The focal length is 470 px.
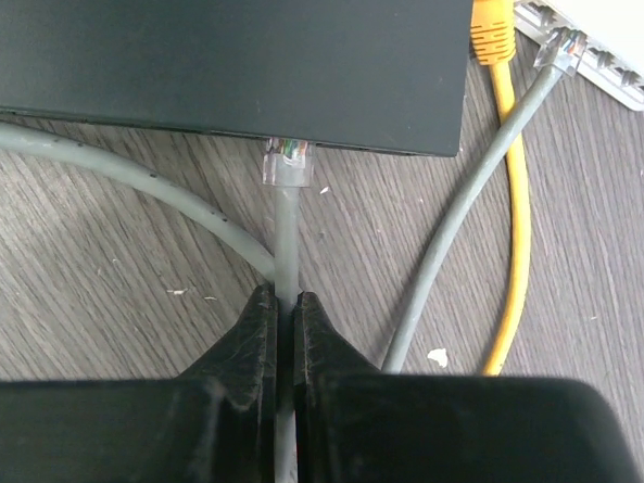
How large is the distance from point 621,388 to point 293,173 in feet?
0.69

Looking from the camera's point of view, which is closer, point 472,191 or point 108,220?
point 108,220

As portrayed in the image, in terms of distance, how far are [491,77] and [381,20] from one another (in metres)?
0.07

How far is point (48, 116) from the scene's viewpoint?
0.10 m

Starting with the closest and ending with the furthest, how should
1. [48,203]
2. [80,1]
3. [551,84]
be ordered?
[80,1] → [48,203] → [551,84]

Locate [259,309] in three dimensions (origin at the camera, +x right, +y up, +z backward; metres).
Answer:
(-0.016, -0.017, -0.117)

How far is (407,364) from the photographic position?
181mm

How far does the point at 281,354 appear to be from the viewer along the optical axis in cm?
9.8

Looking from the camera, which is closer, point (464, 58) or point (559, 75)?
point (464, 58)

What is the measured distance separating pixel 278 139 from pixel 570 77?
0.415ft

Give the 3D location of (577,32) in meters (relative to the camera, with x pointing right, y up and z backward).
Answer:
(0.084, 0.069, -0.159)

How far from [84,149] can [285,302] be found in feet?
0.21

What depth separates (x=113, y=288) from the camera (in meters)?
0.13

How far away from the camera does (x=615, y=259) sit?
0.700 ft

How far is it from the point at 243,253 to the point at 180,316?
0.03m

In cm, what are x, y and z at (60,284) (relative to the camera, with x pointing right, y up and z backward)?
(-7.3, -1.2, -12.7)

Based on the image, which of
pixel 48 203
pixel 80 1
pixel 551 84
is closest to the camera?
pixel 80 1

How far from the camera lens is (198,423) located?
0.110ft

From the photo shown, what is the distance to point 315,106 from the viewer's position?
114 mm

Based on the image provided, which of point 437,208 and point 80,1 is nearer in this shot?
point 80,1

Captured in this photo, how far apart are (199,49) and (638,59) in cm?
14.9

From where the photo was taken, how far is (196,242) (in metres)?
0.14

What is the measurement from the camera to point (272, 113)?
110mm
